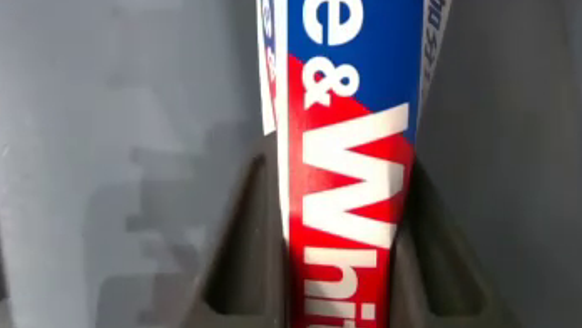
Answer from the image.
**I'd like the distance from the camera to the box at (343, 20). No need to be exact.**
~8 centimetres

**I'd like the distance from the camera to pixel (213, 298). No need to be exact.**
~8 centimetres

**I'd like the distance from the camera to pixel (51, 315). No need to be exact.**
~15 centimetres

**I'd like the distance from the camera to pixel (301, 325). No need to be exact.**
~9 centimetres

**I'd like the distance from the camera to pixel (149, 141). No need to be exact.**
~17 centimetres

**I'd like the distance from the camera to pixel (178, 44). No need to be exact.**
~17 centimetres

